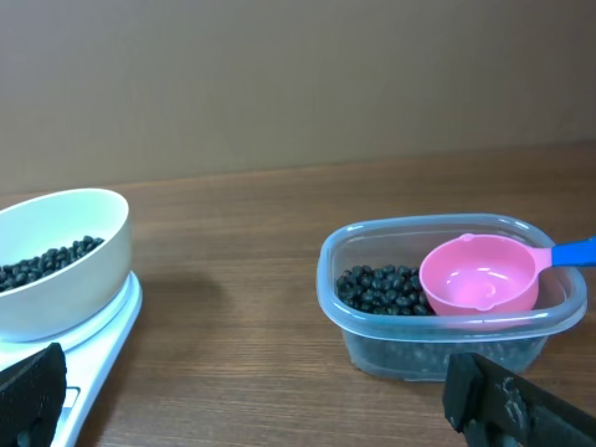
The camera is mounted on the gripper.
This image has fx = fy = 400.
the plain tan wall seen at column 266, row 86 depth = 57.0 cm
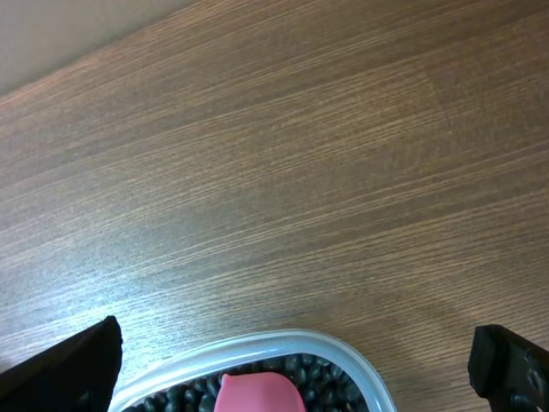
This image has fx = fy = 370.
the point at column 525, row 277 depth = 21.2 cm
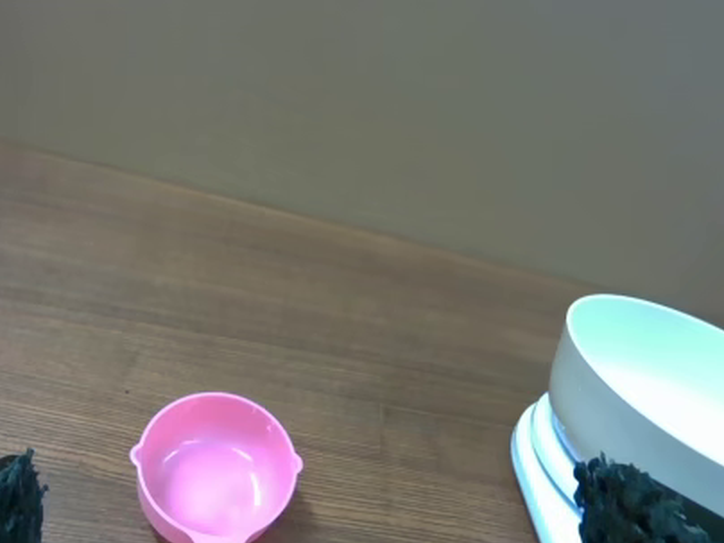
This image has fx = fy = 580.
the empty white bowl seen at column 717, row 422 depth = 38.1 cm
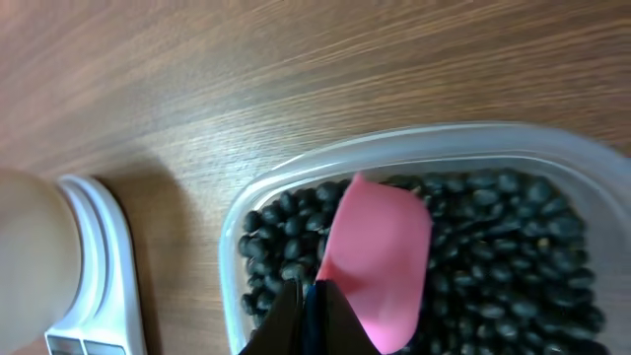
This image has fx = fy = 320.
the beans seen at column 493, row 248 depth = 13.6 cm
